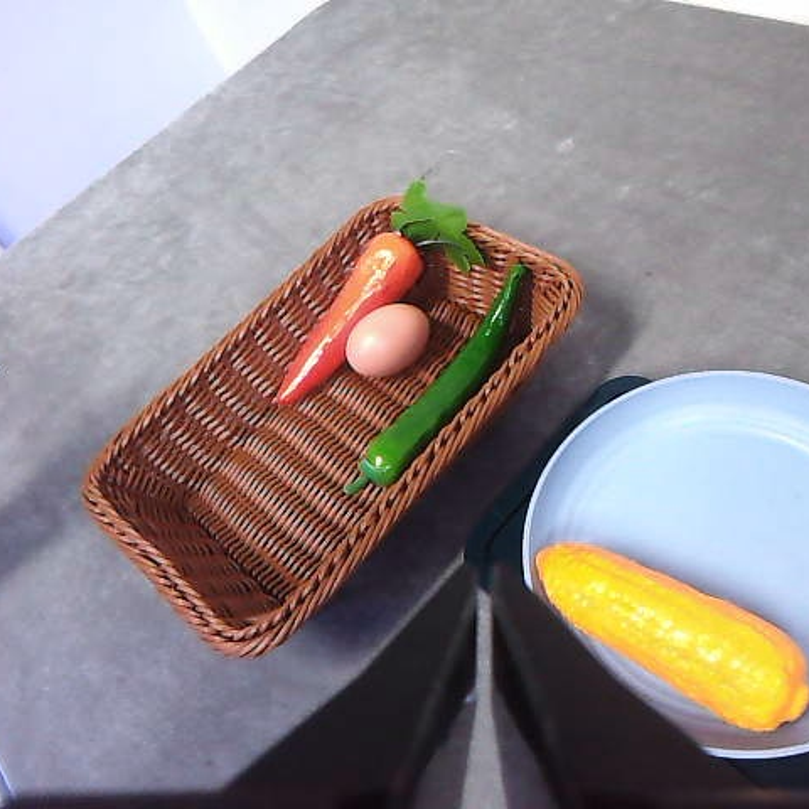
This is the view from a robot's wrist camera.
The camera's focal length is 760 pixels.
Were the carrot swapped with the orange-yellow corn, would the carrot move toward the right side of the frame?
yes

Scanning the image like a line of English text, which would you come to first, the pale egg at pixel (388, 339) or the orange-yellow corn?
the pale egg

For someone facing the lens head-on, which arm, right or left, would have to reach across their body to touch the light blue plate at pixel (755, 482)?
right

